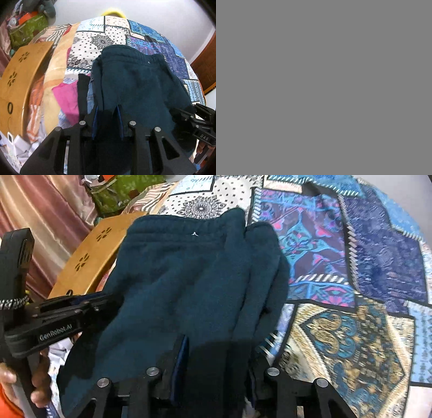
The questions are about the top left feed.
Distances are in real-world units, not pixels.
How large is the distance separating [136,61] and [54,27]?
2.321ft

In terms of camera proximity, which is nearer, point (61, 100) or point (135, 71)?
point (135, 71)

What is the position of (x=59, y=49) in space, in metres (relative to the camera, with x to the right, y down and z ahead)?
(-0.192, -0.149, 0.263)

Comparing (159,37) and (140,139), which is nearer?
(140,139)

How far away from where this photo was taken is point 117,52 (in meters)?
0.149

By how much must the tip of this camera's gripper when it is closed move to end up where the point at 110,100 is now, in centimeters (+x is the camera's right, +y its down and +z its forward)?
(0.3, -1.4, -1.0)

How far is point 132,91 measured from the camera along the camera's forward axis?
131 millimetres

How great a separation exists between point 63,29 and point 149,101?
64.7 centimetres

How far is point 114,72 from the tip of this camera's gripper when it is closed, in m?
0.060

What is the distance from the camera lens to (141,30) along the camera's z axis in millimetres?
359

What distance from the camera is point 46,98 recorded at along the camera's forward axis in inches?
7.15

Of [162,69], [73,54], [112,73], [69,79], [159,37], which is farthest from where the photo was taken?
[159,37]

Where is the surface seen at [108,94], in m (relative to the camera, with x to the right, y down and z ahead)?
(0.001, 0.012, 0.126)

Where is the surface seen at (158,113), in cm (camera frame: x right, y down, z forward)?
(8.6, 4.6, 11.8)

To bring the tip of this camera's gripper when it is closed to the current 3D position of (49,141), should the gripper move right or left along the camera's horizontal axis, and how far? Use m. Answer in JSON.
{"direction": "left", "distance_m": 0.050}

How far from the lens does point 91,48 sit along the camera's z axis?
26.1cm

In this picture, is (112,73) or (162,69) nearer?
(112,73)

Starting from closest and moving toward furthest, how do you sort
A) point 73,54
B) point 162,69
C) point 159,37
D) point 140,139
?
point 140,139 < point 162,69 < point 73,54 < point 159,37

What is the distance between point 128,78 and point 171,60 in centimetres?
40.0

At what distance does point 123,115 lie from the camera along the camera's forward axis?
89mm

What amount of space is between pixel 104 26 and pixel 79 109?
366 mm

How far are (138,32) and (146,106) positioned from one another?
1.338 ft

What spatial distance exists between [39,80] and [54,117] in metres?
0.202

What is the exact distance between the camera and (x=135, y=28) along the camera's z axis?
1.155 ft

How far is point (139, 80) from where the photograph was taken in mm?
141

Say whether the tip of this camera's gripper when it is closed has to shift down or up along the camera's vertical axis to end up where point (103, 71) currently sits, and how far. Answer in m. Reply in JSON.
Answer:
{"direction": "up", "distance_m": 0.061}

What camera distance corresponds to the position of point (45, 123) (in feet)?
0.507
